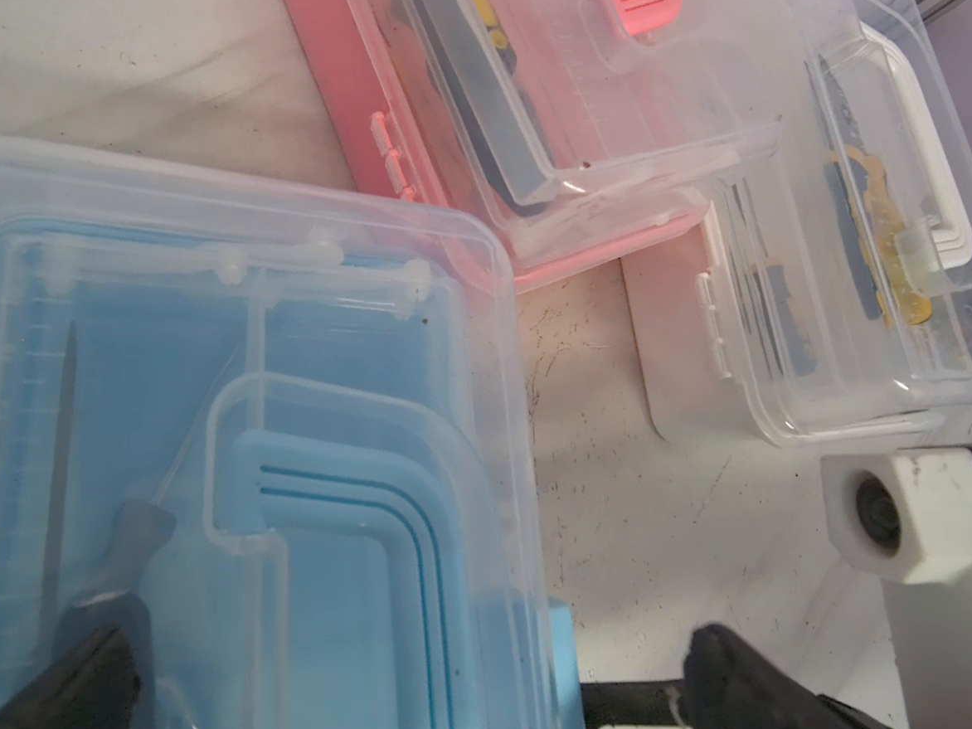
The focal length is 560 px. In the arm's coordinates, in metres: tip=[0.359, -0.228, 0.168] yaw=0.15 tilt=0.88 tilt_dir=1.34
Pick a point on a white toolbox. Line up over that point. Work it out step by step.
White toolbox: at (884, 283)
Where the gripper would land: (267, 592)
Gap right in the picture ≈ 0.280 m
Gap up in the picture ≈ 0.135 m
Picture right, in the arm's axes = (cos(yaw), sin(yaw)) = (cos(0.15), sin(0.15)) = (0.989, 0.149)
Picture up, in the arm's axes = (-sin(yaw), cos(yaw)) = (-0.149, 0.989)
Move = gap right * picture right + gap up * picture up = 0.280 * (0.989, 0.149) + 0.135 * (-0.149, 0.989) = (0.257, 0.175) m
Target = tip + move = (0.359, -0.228) + (0.257, 0.175) = (0.616, -0.053) m
Length of the move = sqrt(0.257^2 + 0.175^2) = 0.311 m
Already lined up (within 0.02 m)? 0.311 >= 0.02, so no
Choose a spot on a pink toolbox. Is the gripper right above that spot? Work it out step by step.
Pink toolbox: at (314, 24)
Where the gripper would land: (267, 592)
Gap right in the picture ≈ -0.003 m
Gap up in the picture ≈ 0.244 m
Picture right, in the arm's axes = (cos(yaw), sin(yaw)) = (cos(0.15), sin(0.15)) = (0.989, 0.149)
Picture up, in the arm's axes = (-sin(yaw), cos(yaw)) = (-0.149, 0.989)
Move = gap right * picture right + gap up * picture up = -0.003 * (0.989, 0.149) + 0.244 * (-0.149, 0.989) = (-0.039, 0.241) m
Target = tip + move = (0.359, -0.228) + (-0.039, 0.241) = (0.320, 0.013) m
Length of the move = sqrt((-0.039)^2 + 0.241^2) = 0.244 m
Lined up (within 0.02 m)? 0.244 >= 0.02, so no
